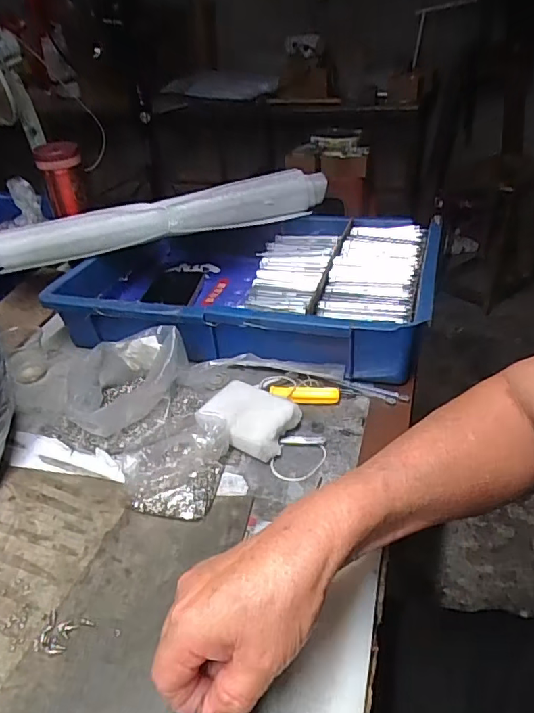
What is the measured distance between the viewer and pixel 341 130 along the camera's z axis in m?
1.685

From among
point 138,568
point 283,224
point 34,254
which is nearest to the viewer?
point 138,568

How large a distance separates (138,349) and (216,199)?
0.244 metres

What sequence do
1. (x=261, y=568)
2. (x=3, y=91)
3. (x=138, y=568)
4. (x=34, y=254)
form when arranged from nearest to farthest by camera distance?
(x=261, y=568) → (x=138, y=568) → (x=34, y=254) → (x=3, y=91)

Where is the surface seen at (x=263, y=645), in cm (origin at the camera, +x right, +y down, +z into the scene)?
(-0.1, 13.4, 23.5)

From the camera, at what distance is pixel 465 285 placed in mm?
1801

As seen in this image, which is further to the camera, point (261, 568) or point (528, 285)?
point (528, 285)

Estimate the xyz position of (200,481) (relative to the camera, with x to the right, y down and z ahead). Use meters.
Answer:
(-0.055, 0.103, 0.418)

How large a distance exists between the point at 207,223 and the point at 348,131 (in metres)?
1.166

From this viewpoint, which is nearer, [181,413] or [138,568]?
[138,568]

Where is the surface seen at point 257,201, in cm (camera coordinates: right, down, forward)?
(-1.2, -20.4, 66.4)

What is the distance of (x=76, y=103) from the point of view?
1895mm

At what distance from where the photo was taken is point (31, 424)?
504 millimetres

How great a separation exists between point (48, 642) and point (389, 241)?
53.2 cm

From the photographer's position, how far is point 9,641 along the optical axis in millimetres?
331

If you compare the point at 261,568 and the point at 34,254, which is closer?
the point at 261,568

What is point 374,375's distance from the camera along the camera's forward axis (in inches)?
20.19

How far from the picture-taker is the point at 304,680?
0.964 ft

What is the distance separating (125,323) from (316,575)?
1.255 ft

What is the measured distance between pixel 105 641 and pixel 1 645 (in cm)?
6.8

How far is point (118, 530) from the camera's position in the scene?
0.393 meters

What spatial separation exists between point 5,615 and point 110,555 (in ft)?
0.246

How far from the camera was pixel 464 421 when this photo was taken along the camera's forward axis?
0.319 metres
